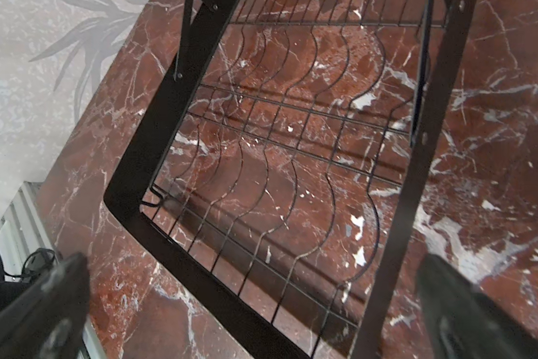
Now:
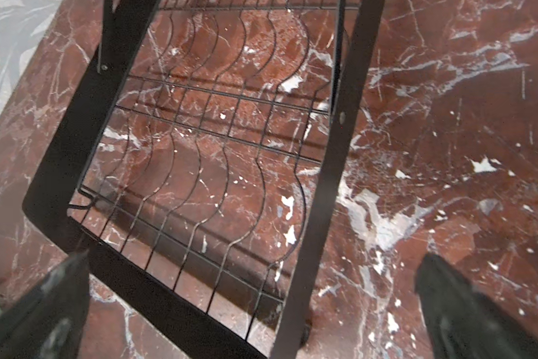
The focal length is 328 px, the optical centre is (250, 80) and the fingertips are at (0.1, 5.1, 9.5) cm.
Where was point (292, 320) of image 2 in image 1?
[365, 349]
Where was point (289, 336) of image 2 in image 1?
out of view
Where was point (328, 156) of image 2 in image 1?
[408, 178]
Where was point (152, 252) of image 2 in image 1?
[218, 256]
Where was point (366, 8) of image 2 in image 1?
[453, 26]
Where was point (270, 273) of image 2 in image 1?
[338, 293]
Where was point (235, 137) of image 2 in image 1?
[304, 151]
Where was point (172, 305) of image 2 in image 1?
[236, 310]
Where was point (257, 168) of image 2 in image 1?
[326, 184]
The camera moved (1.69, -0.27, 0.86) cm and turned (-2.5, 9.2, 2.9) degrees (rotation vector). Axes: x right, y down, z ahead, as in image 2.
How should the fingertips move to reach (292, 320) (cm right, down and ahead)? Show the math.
In image 1: (365, 349)
Lens distortion: small
Corrected for the turn = (365, 349) rotated by (2.5, -9.2, -2.9) degrees = (318, 311)
Shift in x = 318 - 292 = 26 px
Pixels from centre = 318 - 250 = 68 px
Depth = (focal length · move right - pixels from centre · move ahead) / shift = (328 · 1.69 - 68 · 0.86) / 26 = (554.32 - 58.48) / 26 = 495.84 / 26 = 19.1 cm
Right of the camera ≈ 2.5 cm
Down from the camera ≈ 13.1 cm
From the fingertips = (right, down, depth) - fingertips = (2.5, 13.1, 19.1) - (0.1, 5.1, 9.5) = (2.4, 8.0, 9.6) cm
Would closing now pinch that exact spot? no
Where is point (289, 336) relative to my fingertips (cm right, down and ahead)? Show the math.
In image 1: out of view, so can't triangulate
Depth by eye ≈ 19.2 cm
Right of the camera ≈ 2.4 cm
Down from the camera ≈ 14.0 cm
From the fingertips = (right, down, depth) - fingertips = (2.4, 14.0, 19.2) - (0.1, 5.1, 9.5) = (2.3, 8.9, 9.7) cm
Would closing now pinch that exact spot? no
